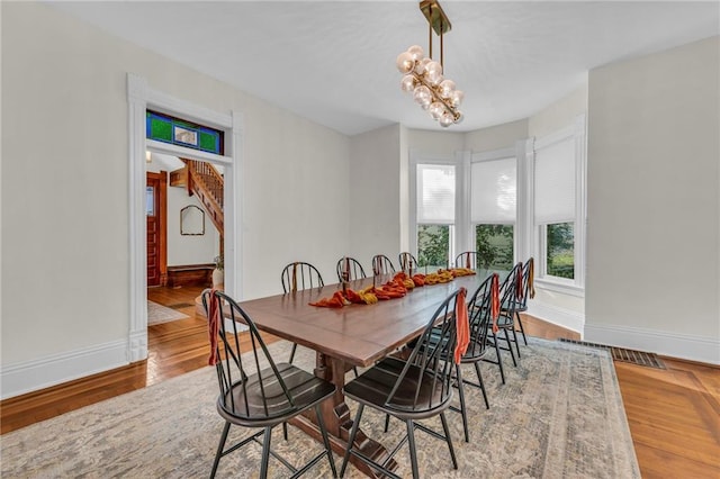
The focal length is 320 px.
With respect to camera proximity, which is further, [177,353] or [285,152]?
[285,152]

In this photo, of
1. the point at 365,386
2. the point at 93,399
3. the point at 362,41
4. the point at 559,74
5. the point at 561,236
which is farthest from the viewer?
the point at 561,236

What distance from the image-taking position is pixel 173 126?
10.5 ft

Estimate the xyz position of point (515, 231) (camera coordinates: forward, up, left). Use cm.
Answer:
(466, 12, -229)

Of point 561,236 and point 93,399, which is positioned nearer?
point 93,399

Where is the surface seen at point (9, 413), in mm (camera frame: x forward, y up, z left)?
(2059, -1128, 2275)

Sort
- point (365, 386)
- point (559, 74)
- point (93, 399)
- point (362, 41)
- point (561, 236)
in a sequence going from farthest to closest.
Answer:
point (561, 236), point (559, 74), point (362, 41), point (93, 399), point (365, 386)

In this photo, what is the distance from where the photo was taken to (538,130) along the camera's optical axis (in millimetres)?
4391

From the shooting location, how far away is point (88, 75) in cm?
257

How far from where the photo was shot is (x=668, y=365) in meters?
2.77

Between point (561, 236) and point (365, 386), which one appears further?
point (561, 236)

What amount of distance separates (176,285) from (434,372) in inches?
294

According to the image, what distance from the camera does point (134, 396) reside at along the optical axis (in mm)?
2260

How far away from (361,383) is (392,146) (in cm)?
391

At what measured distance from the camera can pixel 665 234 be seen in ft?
9.80

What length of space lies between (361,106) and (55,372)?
13.1 ft

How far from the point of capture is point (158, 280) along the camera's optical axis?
23.4ft

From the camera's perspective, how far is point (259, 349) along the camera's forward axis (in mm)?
3316

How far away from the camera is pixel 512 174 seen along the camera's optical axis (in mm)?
4746

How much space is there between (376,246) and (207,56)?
3.18 m

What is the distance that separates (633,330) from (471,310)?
2.45 m

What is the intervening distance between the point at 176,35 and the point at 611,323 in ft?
16.1

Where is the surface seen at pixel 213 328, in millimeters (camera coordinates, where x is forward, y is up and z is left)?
(1341, -378, 621)
